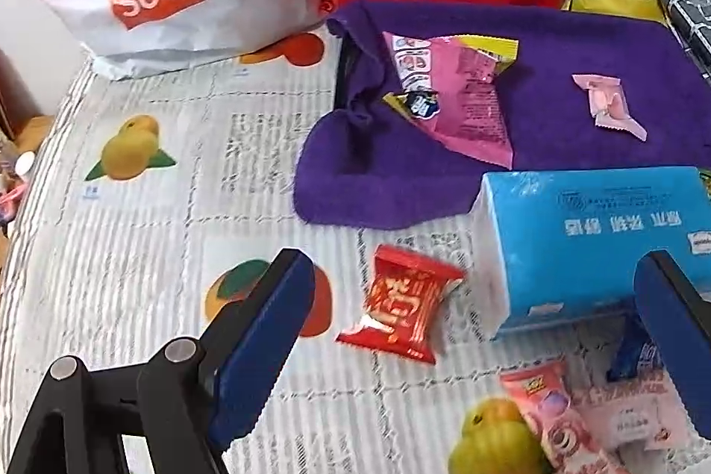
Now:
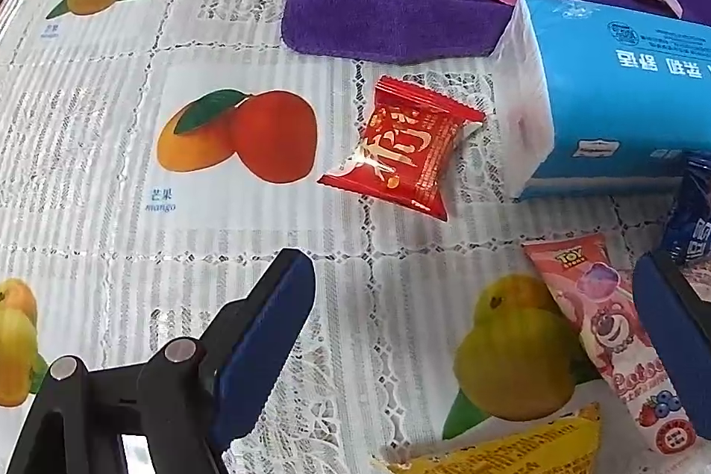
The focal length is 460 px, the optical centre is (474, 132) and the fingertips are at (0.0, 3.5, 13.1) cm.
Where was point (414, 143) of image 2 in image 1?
[407, 308]
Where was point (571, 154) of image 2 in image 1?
[525, 316]
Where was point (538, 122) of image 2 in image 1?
[499, 290]
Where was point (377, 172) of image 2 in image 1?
[379, 331]
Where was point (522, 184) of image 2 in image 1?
[494, 330]
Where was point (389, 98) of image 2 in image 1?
[385, 265]
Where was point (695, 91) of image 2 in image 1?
[636, 243]
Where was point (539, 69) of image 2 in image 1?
[498, 248]
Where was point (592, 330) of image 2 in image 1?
[549, 440]
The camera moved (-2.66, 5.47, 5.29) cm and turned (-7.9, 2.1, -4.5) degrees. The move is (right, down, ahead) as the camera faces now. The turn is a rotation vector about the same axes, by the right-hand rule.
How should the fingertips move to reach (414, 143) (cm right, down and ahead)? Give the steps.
In image 1: (407, 308)
Lens distortion: too large to triangulate
Estimated depth ≈ 19.5 cm
Right of the camera = (x − centre x) × depth ÷ focal length = (414 − 474) × 19.5 ÷ 460 = -2.5 cm
Down from the camera = (y − centre y) × depth ÷ focal length = (143 − 132) × 19.5 ÷ 460 = 0.5 cm
From the fingertips = (right, down, depth) − fingertips = (-2.5, 0.5, 19.5) − (0.0, 3.5, 13.1) = (-2.5, -3.0, 6.4) cm
Would the fingertips close on that exact spot? no
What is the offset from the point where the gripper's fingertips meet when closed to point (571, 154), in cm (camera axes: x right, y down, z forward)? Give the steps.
In image 1: (525, 316)
Lens distortion: too large to triangulate
Estimated depth ≈ 18.0 cm
Right of the camera = (x − centre x) × depth ÷ focal length = (571 − 474) × 18.0 ÷ 460 = 3.8 cm
Down from the camera = (y − centre y) × depth ÷ focal length = (154 − 132) × 18.0 ÷ 460 = 0.9 cm
From the fingertips = (right, down, depth) − fingertips = (3.8, 0.9, 18.0) − (0.0, 3.5, 13.1) = (3.8, -2.6, 4.9) cm
Would the fingertips close on that exact spot? no
